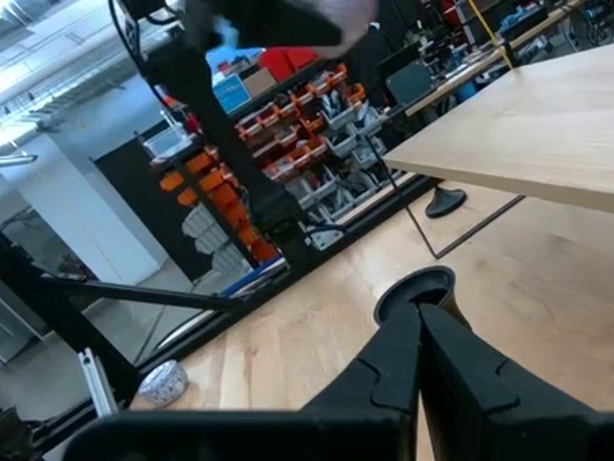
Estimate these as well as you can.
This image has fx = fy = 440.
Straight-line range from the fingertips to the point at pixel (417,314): 1.1 cm.
